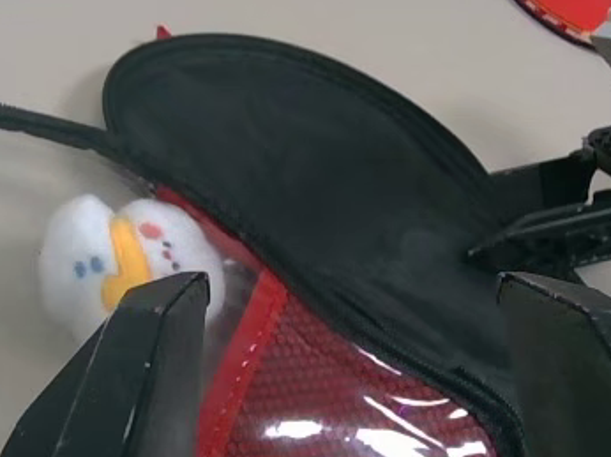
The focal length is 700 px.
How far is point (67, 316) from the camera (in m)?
0.20
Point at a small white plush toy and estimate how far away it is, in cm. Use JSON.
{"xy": [96, 254], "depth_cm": 20.0}
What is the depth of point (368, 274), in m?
0.30
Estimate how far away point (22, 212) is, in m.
0.27
